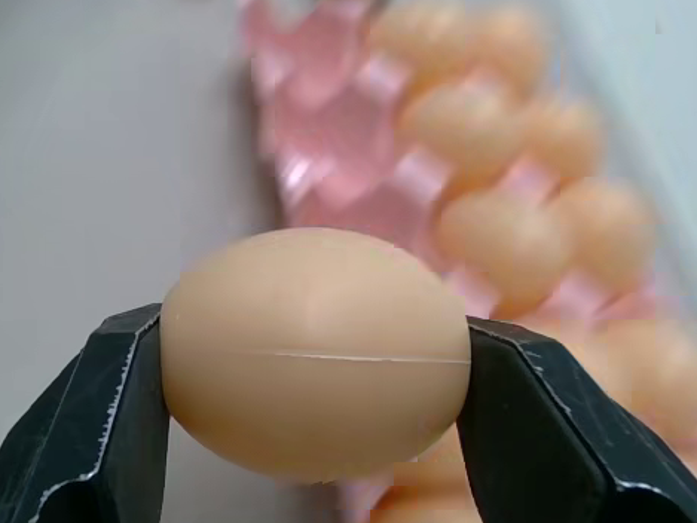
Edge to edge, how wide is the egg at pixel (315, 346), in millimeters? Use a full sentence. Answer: Measured across, the egg at pixel (315, 346) comes to 45mm.
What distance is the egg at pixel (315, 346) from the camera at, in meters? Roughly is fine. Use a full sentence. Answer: Looking through the camera, the egg at pixel (315, 346) is about 0.08m away.
